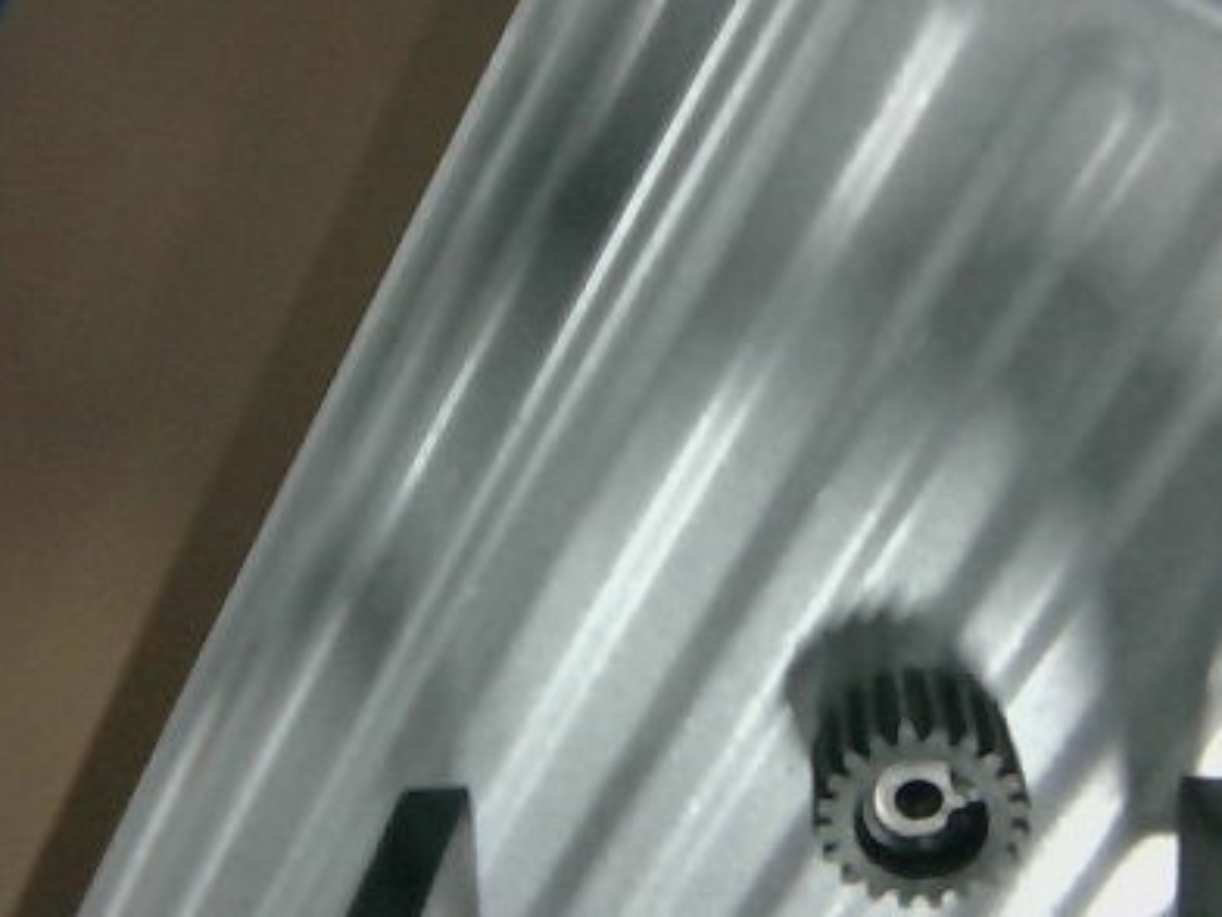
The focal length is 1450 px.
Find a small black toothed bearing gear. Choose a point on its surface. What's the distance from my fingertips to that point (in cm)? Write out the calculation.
Where the fingertips would meet: at (820, 840), depth ≈ 16.0 cm
Small black toothed bearing gear: at (918, 787), depth ≈ 14.9 cm
Forward = object depth - fingertip depth = 14.9 - 16.0 = -1.1 cm
Right of the fingertips ≈ 0.9 cm
Down from the fingertips ≈ -0.9 cm
Total distance = sqrt(forward^2 + right^2 + down^2) = sqrt((-1.1)^2 + 0.9^2 + (-0.9)^2) = 1.7 cm
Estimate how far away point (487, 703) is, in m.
0.154
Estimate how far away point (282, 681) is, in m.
0.153
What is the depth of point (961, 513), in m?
0.146
